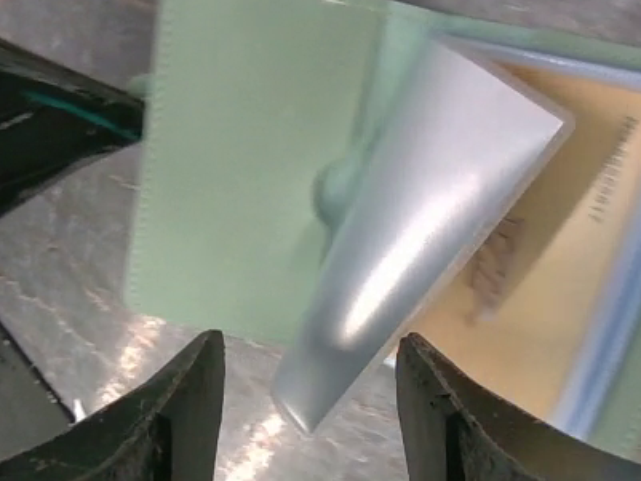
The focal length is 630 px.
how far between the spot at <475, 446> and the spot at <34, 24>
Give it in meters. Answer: 0.263 metres
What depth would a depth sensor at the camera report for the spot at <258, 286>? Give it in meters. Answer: 0.186 metres
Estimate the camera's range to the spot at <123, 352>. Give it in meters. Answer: 0.268 metres
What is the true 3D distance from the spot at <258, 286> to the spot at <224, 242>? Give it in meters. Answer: 0.017 metres
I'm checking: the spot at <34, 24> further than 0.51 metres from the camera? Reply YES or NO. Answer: NO
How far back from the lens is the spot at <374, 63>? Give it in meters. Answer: 0.171 metres
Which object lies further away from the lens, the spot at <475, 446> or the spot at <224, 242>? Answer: the spot at <224, 242>
